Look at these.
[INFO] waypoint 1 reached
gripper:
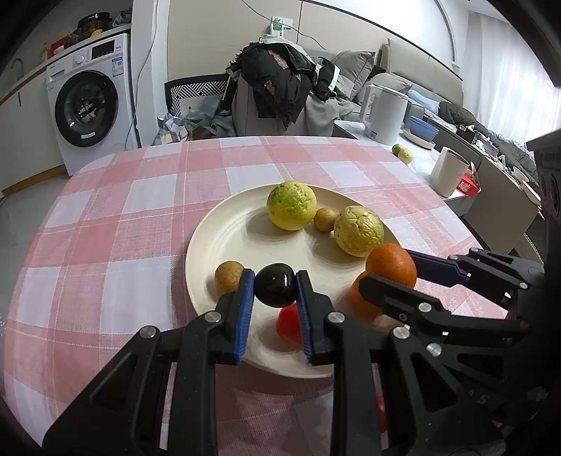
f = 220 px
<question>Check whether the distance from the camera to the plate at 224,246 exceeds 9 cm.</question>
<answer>Yep.</answer>
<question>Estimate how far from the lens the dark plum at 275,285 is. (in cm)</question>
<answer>About 11.3 cm.</answer>
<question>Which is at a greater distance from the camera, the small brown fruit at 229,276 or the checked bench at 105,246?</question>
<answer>The checked bench.</answer>
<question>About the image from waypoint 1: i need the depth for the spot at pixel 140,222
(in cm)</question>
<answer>About 21.4 cm.</answer>
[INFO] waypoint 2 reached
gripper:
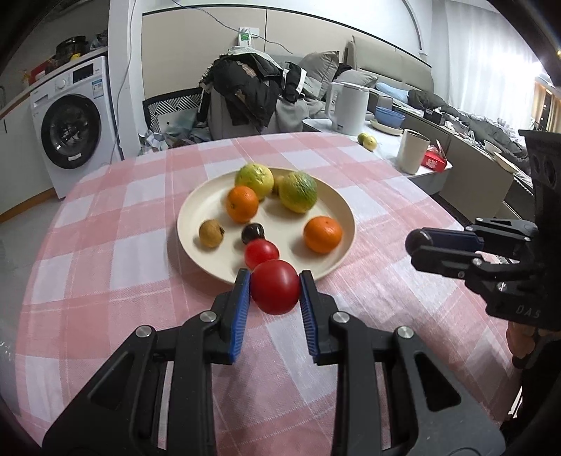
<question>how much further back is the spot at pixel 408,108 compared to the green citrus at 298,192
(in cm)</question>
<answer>About 88.1 cm.</answer>
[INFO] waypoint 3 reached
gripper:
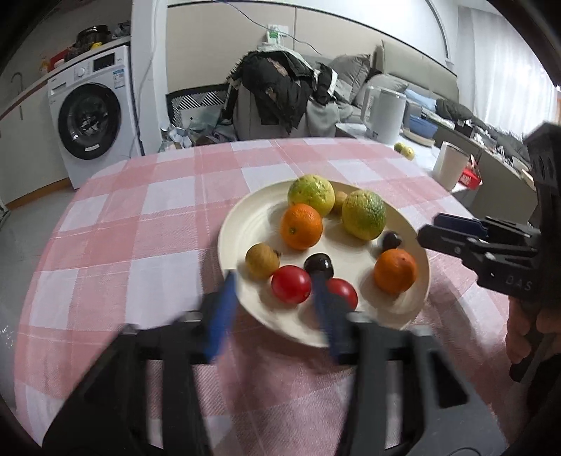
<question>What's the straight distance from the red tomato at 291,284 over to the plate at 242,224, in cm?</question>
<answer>About 8.8 cm.</answer>
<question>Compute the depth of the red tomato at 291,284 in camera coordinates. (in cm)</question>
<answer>About 14.0 cm.</answer>
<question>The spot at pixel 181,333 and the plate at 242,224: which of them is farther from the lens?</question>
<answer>The plate at 242,224.</answer>
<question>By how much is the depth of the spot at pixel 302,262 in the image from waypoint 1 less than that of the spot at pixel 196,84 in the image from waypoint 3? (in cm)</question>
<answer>118.9 cm.</answer>
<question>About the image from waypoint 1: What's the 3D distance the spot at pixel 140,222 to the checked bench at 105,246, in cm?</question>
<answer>About 5.2 cm.</answer>
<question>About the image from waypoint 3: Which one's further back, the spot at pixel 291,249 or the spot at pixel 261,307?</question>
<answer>The spot at pixel 291,249.</answer>
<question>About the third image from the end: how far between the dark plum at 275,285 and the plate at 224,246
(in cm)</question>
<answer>About 9.6 cm.</answer>
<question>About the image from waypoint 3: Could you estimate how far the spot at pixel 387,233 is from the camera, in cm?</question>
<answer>About 19.5 cm.</answer>
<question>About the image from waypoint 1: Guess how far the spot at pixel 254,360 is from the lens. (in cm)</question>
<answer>About 11.2 cm.</answer>
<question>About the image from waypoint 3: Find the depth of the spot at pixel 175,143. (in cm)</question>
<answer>About 115.6 cm.</answer>
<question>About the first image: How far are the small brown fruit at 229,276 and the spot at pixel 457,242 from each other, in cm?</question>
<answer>About 32.5 cm.</answer>
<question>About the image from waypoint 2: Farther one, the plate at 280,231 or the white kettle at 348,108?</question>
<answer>The white kettle.</answer>
